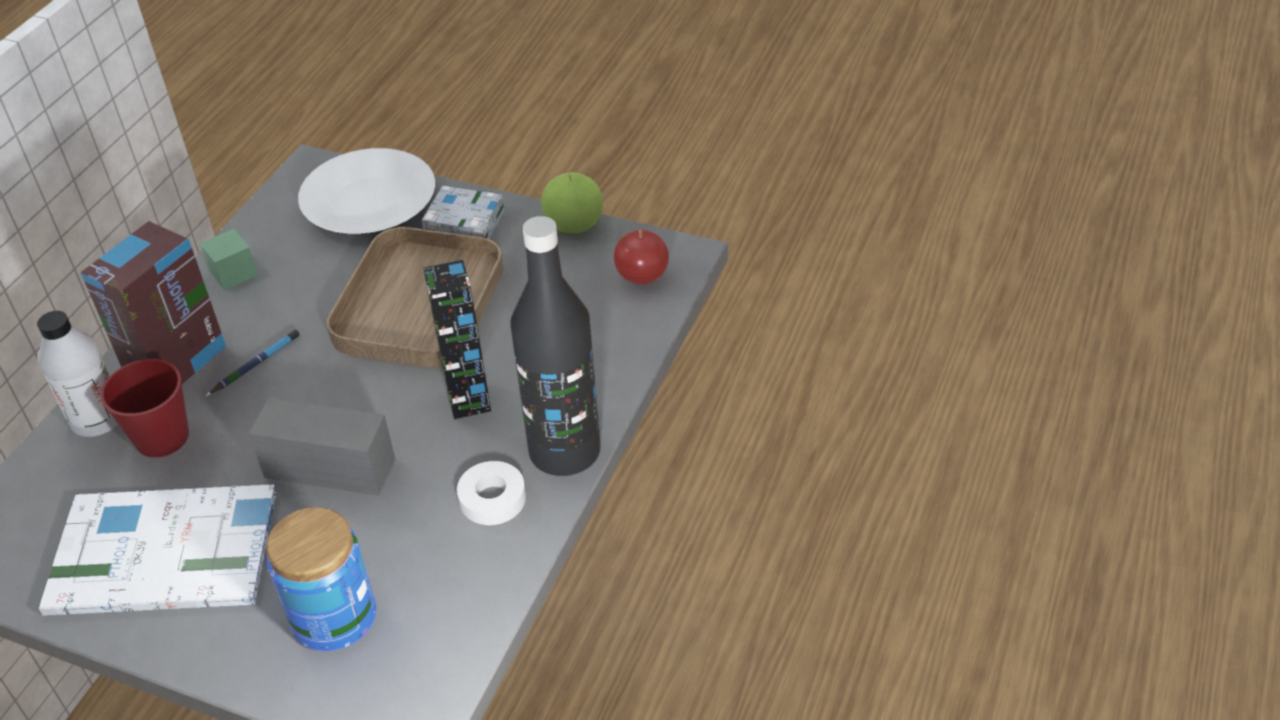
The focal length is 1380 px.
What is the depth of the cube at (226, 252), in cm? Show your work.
Real span ≈ 6.1 cm
Edges: (219, 235), (239, 282)
Span in pixels = √((239 - 219)² + (282 - 235)²) = 51 px
Distance from the camera = focal length × real span / span in pixels = 1380 × 6.1 / 51 = 165.1 cm
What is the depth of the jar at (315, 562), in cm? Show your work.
Real span ≈ 13.7 cm
Edges: (298, 510), (343, 647)
Span in pixels = √((343 - 298)² + (647 - 510)²) = 144 px
Distance from the camera = focal length × real span / span in pixels = 1380 × 13.7 / 144 = 131.3 cm
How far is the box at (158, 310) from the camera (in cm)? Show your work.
Real span ≈ 17.1 cm
Edges: (127, 238), (187, 378)
Span in pixels = √((187 - 127)² + (378 - 238)²) = 152 px
Distance from the camera = focal length × real span / span in pixels = 1380 × 17.1 / 152 = 155.3 cm
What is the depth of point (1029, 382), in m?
2.436
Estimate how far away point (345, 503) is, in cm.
141.0
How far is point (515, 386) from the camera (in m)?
1.518
